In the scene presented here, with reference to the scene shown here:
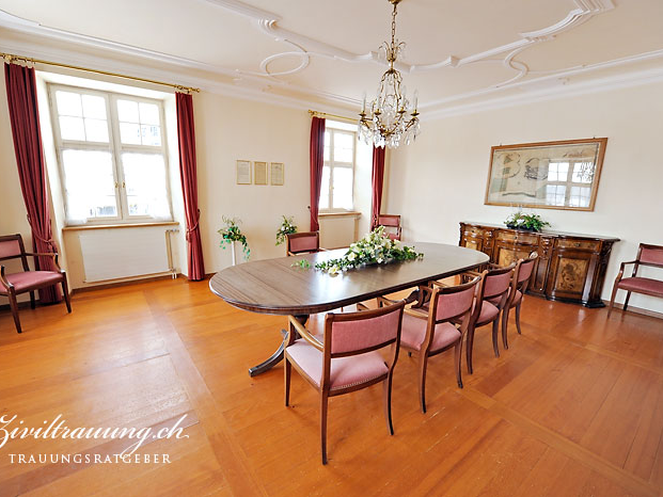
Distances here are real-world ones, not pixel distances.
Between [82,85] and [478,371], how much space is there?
527 centimetres

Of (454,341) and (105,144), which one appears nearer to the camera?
(454,341)

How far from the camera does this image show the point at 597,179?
3.97m

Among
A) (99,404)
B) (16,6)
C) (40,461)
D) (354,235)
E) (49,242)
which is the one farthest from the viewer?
(354,235)

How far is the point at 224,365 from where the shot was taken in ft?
7.94

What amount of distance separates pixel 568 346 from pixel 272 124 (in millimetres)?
4662

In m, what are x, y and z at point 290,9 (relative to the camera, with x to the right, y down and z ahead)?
(-0.33, -1.93, 2.43)

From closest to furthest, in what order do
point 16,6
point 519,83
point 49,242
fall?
point 16,6 < point 49,242 < point 519,83

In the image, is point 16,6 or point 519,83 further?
point 519,83

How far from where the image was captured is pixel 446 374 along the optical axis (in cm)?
243

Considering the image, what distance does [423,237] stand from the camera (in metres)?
6.05

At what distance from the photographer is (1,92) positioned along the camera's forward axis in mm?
3000

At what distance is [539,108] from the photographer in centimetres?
440

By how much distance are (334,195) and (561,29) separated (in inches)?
161

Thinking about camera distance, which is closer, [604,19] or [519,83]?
[604,19]

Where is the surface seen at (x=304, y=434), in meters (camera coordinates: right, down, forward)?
(-0.16, 1.09, 1.78)

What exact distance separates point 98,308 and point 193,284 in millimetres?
1168

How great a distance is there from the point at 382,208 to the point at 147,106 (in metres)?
4.52

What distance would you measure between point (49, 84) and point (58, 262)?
211 cm

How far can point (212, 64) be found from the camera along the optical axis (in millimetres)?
3584

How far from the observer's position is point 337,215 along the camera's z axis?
6095 millimetres

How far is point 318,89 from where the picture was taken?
175 inches

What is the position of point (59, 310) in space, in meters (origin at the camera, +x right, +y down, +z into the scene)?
(-3.04, 0.69, 3.30)
